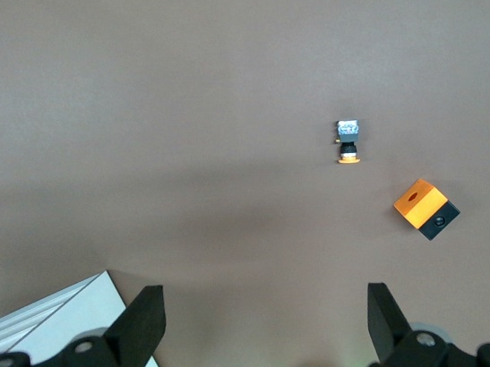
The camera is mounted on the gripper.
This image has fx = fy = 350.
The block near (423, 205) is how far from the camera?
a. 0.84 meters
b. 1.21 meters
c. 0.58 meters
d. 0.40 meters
c.
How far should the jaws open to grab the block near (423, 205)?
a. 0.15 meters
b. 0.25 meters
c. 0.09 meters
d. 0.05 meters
c.
